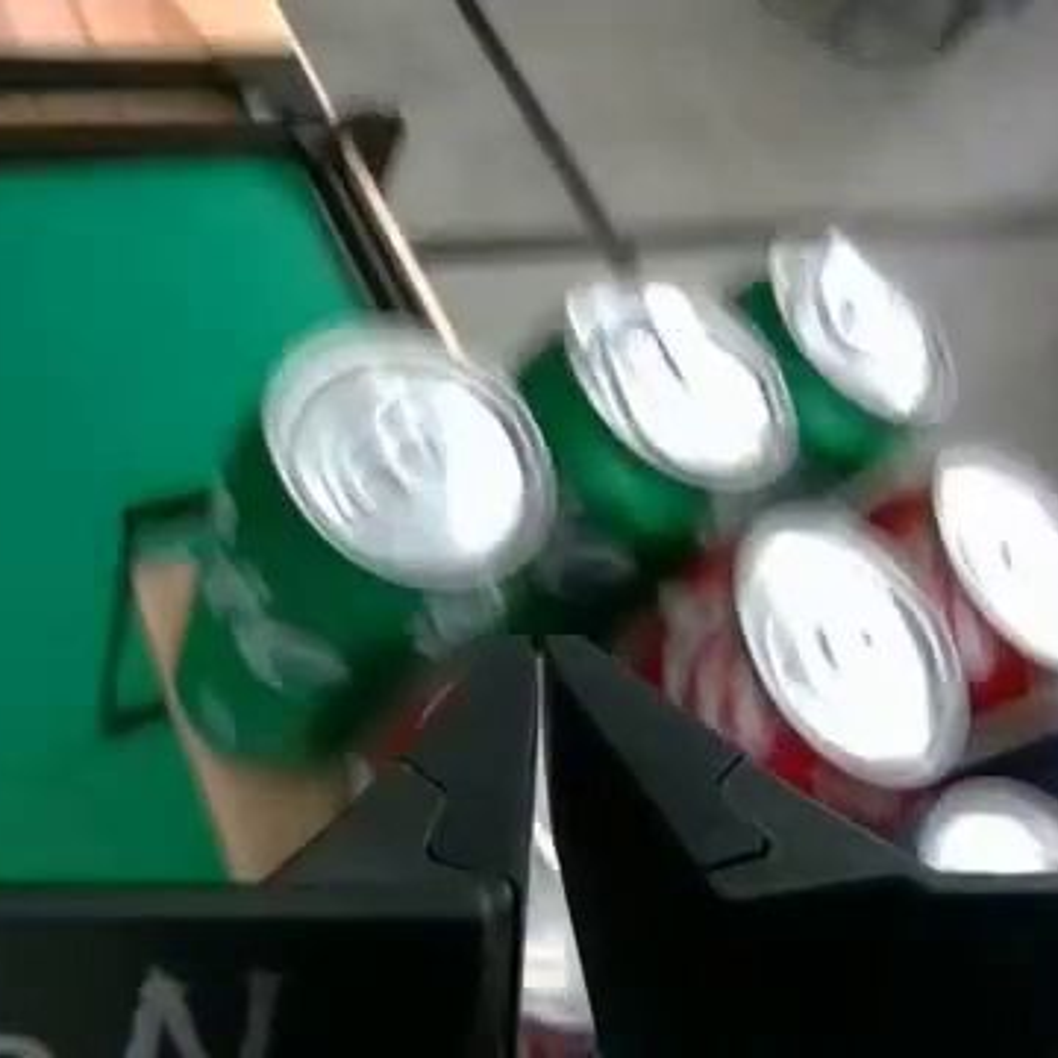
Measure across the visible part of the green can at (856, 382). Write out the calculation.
Real size ≈ 6.0 cm
Endpoints: (820, 243), (878, 465)
Size in pixels = √((878 - 820)² + (465 - 243)²) = 229 px
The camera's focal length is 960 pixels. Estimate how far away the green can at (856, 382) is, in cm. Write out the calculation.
Depth = focal length × real size / size in pixels = 960 × 6.0 / 229 = 25.2 cm
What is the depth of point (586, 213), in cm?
201.2
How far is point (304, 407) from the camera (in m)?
0.176
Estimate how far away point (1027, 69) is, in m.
3.205
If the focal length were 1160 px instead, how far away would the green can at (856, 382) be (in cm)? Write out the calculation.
Depth = focal length × real size / size in pixels = 1160 × 6.0 / 229 = 30.4 cm
